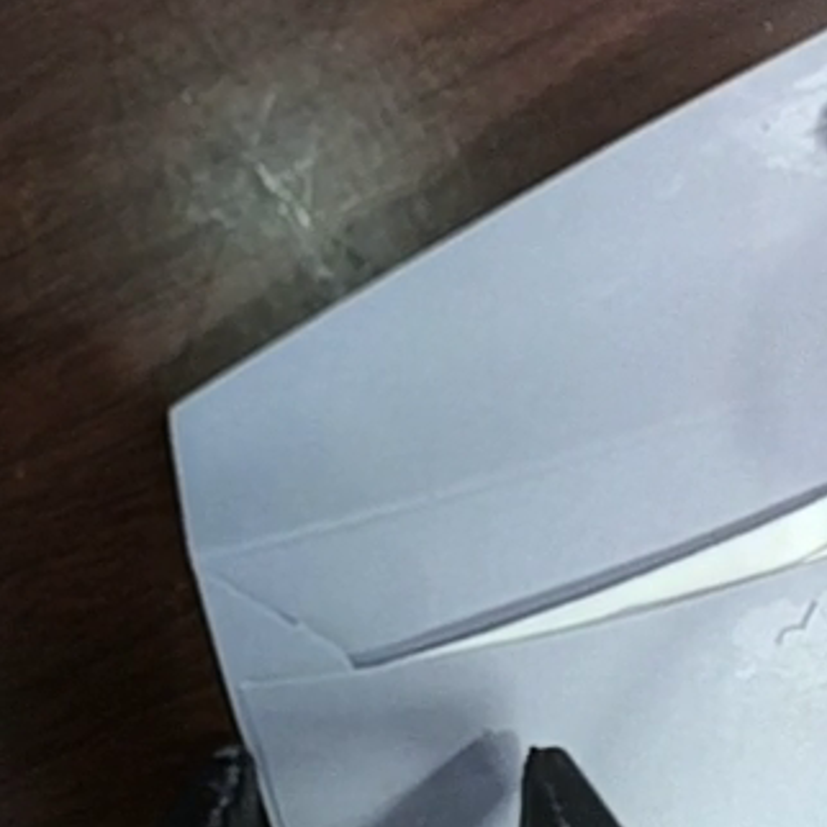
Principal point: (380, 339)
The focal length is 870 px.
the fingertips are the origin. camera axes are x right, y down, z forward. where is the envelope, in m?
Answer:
[0.030, -0.034, 0.015]
